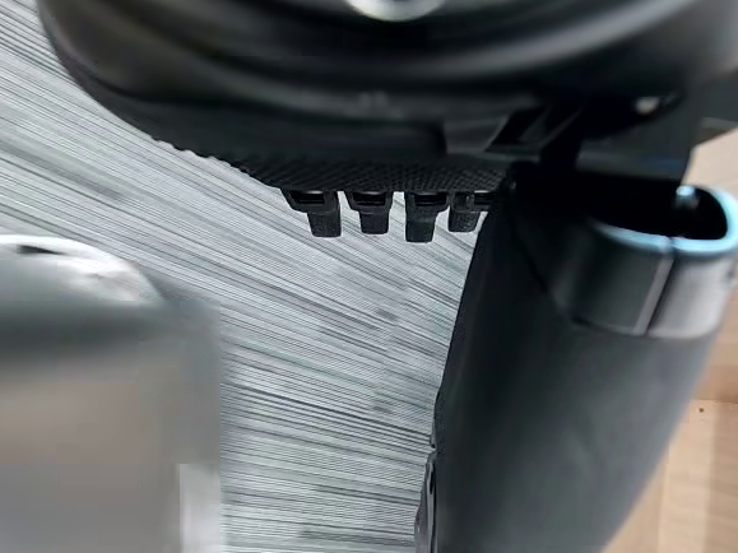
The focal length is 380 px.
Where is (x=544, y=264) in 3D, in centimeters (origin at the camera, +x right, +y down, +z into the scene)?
(2.4, -0.2, 5.0)

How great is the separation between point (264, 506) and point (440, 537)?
62.8 cm

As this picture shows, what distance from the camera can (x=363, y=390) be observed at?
69.6cm

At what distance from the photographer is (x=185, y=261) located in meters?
0.577

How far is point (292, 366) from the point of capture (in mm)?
639

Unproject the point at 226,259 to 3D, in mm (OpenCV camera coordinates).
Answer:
(-215, -25, 605)

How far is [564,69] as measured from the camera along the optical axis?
0.043m

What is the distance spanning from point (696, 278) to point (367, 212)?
11.7cm

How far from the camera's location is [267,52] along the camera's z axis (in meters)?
0.045

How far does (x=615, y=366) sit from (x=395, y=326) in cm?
70.4

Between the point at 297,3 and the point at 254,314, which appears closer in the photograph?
the point at 297,3

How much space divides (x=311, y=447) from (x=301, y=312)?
229 mm

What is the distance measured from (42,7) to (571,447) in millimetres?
90

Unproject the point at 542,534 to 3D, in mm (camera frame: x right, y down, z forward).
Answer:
(29, 43, 59)

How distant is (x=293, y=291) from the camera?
0.653 meters

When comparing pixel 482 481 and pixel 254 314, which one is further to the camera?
pixel 254 314

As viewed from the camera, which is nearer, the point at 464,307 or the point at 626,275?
the point at 626,275

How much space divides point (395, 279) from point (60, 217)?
0.508m

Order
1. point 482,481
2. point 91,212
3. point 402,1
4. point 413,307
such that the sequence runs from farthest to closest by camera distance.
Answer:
point 413,307 → point 91,212 → point 482,481 → point 402,1

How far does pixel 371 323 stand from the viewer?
720 millimetres

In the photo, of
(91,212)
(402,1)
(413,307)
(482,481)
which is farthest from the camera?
(413,307)

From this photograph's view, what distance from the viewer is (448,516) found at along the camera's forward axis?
70mm

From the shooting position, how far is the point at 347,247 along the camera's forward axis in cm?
71.4
